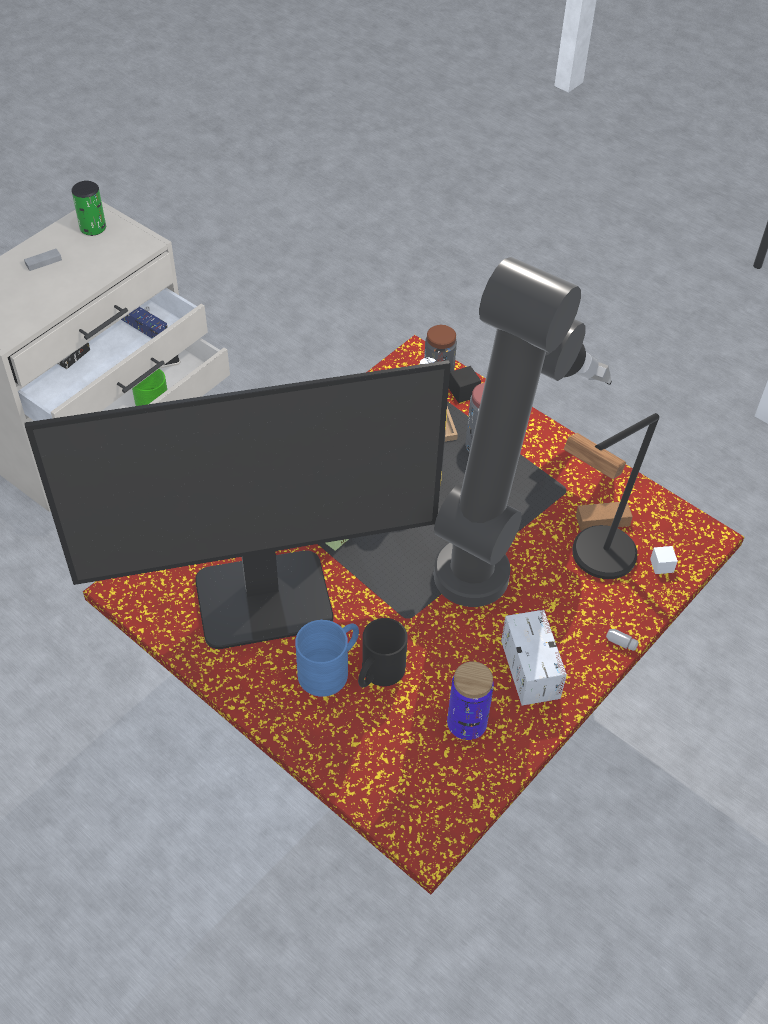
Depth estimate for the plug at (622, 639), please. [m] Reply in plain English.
The plug at (622, 639) lies at roughly 2.03 metres from the camera.
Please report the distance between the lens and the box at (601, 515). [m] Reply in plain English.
From the lens, the box at (601, 515) is about 2.19 metres away.
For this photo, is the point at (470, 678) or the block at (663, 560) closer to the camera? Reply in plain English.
Between the point at (470, 678) and the block at (663, 560), the one that comes first in depth is the point at (470, 678).
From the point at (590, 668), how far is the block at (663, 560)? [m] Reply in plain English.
The point at (590, 668) and the block at (663, 560) sit about 0.25 metres from each other.
